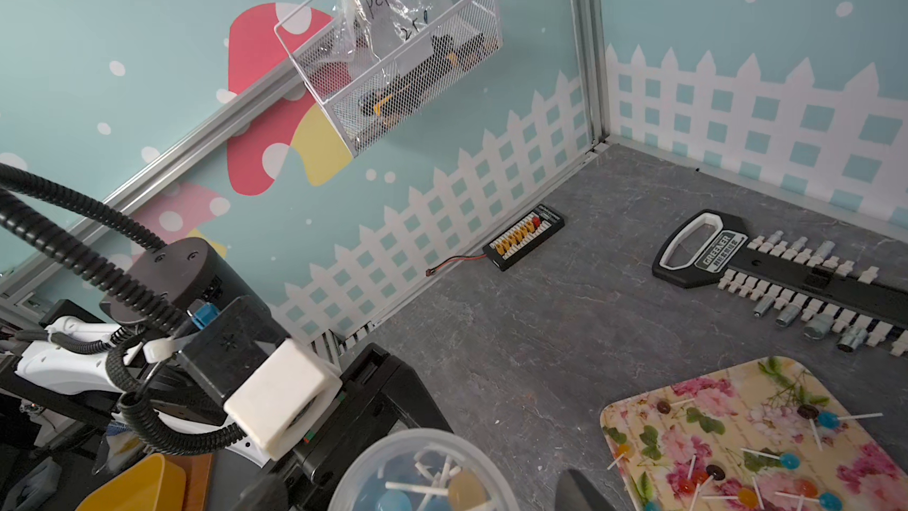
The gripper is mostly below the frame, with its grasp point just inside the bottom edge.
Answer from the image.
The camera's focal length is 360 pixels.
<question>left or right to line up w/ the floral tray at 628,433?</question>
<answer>Right</answer>
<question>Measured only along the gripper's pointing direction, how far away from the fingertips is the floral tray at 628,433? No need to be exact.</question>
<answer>26 cm</answer>
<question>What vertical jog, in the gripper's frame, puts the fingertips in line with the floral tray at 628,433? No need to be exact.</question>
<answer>24 cm down</answer>
